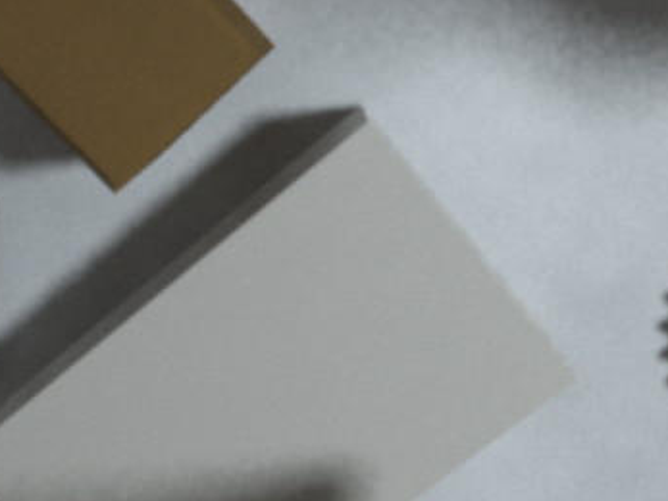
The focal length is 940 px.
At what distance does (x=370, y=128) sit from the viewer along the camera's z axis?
0.14m

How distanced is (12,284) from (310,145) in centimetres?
6.0

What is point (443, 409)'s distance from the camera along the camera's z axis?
0.15 meters

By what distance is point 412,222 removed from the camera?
14.2cm

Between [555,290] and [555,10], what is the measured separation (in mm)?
50

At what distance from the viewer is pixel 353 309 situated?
145 mm

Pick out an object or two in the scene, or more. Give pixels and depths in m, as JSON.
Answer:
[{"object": "block", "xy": [270, 390], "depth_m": 0.148}]

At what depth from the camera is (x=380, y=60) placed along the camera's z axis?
163mm

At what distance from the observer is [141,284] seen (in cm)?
17.2

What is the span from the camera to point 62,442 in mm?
150

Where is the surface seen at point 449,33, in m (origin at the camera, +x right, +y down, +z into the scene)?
(0.020, -0.037, 0.162)

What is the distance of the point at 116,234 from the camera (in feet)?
0.56

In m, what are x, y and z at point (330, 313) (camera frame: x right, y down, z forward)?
(-0.001, 0.010, 0.145)
